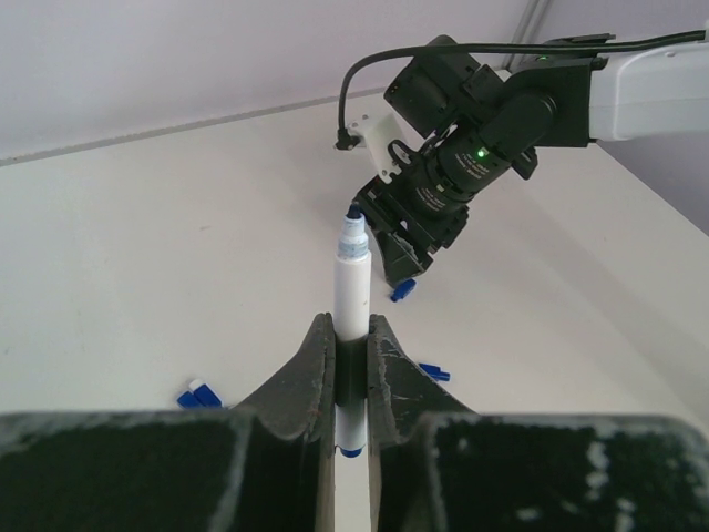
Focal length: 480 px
the spot at (11, 344) depth from viewpoint (centimeters) ... 42.9
camera range to the spot at (409, 88) (centimeters) ... 38.7
the spot at (65, 242) observed depth (centimeters) ... 50.7
depth at the spot at (349, 201) (centimeters) ... 61.8
foreground pick, the spot at (545, 48) vs the spot at (156, 390) ... spot at (545, 48)
